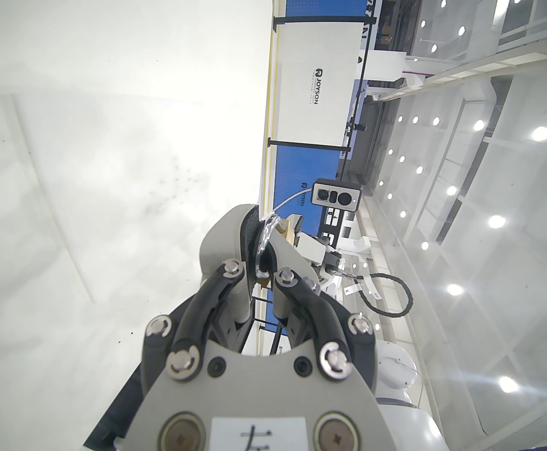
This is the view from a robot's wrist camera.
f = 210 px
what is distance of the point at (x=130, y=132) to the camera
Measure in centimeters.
Looks like 20.7 cm.

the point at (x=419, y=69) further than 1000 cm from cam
no

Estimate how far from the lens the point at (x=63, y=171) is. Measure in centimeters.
Approximately 15.6 cm.

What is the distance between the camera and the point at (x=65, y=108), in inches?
Looks like 5.7 in.

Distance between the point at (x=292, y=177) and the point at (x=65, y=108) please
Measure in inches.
The distance is about 124.7 in.

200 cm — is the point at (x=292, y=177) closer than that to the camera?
no

